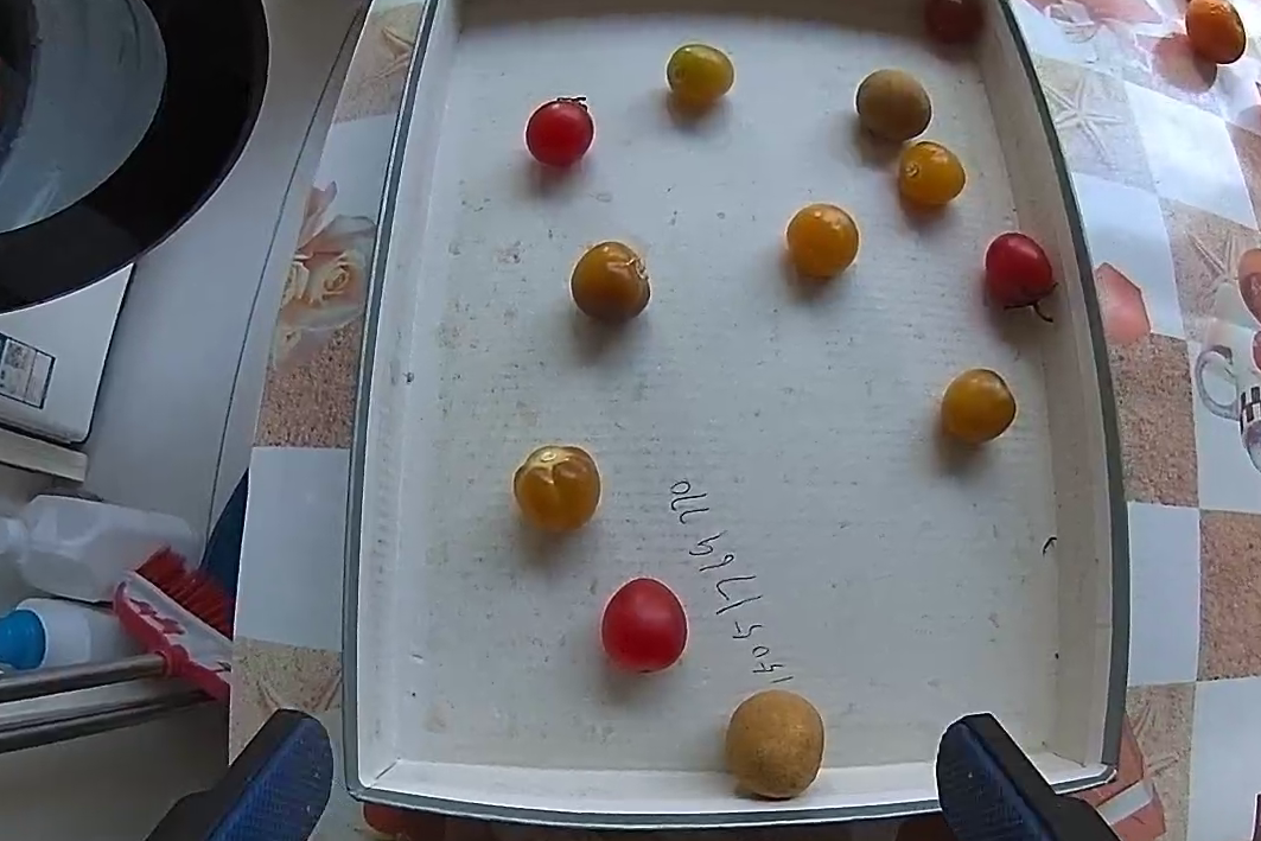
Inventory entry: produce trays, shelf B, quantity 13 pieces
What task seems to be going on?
The gripper seems to be picking up or sorting small round fruits in a shallow box.
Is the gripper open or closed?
The gripper is open.
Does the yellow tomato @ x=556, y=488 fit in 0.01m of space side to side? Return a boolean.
False
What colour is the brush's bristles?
Red
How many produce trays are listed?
The entry lists 13 pieces.
